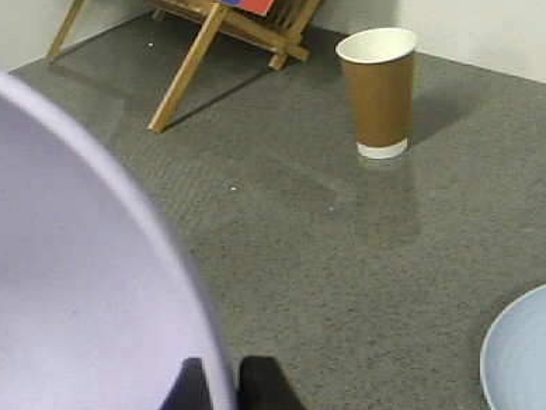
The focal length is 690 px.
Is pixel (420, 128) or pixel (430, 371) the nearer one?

pixel (430, 371)

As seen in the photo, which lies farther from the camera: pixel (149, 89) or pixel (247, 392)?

pixel (149, 89)

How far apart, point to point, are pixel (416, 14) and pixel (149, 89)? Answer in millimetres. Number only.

423

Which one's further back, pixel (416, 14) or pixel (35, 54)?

pixel (35, 54)

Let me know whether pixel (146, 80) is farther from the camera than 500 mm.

Yes

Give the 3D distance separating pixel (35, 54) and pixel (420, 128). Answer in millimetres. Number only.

786

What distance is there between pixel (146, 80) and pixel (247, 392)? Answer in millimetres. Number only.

1085

